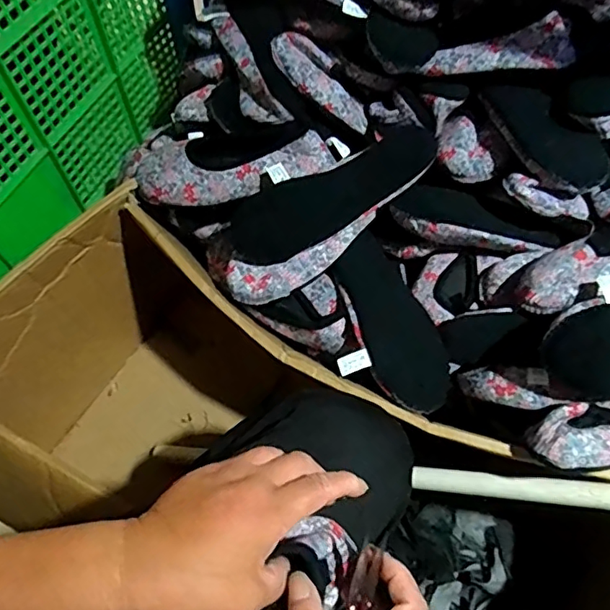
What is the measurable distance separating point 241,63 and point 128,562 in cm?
62.6

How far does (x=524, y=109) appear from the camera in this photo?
69.5 centimetres

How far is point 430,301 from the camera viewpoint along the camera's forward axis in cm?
67.1

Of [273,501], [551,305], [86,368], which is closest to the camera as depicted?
[273,501]

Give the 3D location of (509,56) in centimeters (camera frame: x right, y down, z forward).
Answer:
(25.4, -30.9, 69.1)

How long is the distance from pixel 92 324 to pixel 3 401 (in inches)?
5.84

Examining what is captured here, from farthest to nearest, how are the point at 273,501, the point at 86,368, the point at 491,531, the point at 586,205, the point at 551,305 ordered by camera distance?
the point at 86,368
the point at 491,531
the point at 586,205
the point at 551,305
the point at 273,501

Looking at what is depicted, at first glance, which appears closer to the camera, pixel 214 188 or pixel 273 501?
pixel 273 501

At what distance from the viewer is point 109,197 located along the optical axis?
687mm

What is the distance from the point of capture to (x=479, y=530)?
0.724 meters

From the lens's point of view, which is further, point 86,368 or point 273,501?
point 86,368

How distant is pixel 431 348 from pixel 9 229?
1.824 feet

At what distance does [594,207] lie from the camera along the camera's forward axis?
652 mm

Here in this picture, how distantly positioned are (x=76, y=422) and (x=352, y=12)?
0.695m

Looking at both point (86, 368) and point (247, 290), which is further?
point (86, 368)

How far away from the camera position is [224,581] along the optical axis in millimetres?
309

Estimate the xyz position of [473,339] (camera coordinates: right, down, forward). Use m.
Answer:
(0.189, 0.039, 0.627)

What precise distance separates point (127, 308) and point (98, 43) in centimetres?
37.0

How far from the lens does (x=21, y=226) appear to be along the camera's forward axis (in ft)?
2.442

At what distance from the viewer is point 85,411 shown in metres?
0.849

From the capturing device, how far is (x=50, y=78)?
0.704 meters

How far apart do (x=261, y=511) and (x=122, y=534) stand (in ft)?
0.257

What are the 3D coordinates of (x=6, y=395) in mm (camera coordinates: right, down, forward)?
(-381, 116, 715)
